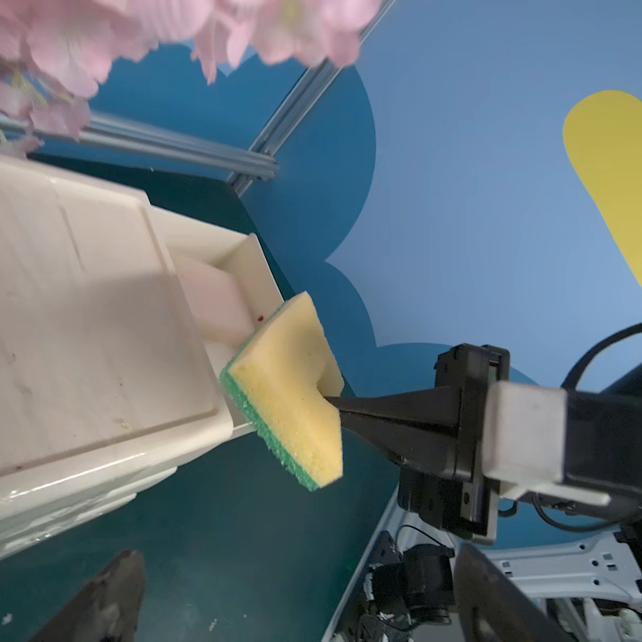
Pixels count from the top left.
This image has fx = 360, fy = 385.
[INFO] remaining fingertip advance to the sponge near x=287, y=396: 7.7 centimeters
[INFO] the sponge near x=287, y=396 sideways correction: 0.5 centimeters to the left
